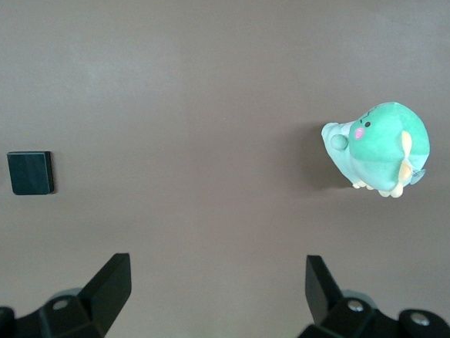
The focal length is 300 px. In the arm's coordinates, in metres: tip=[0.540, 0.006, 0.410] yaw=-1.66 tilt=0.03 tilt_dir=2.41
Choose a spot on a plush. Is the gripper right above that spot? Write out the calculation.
Plush: at (380, 150)
Going straight down, the gripper lands at: (236, 155)
Error right in the picture ≈ 0.196 m
Error up in the picture ≈ 0.028 m
Picture right, in the arm's axes = (cos(yaw), sin(yaw)) = (cos(-1.66), sin(-1.66)) = (-0.089, -0.996)
Picture up, in the arm's axes = (-sin(yaw), cos(yaw)) = (0.996, -0.089)
Move = error right * picture right + error up * picture up = 0.196 * (-0.089, -0.996) + 0.028 * (0.996, -0.089) = (0.010, -0.198) m
Goal = tip + move = (0.540, 0.006) + (0.010, -0.198) = (0.550, -0.192) m
Distance to move = sqrt(0.010^2 + (-0.198)^2) = 0.198 m
Lined up (within 0.02 m)? 0.198 >= 0.02, so no
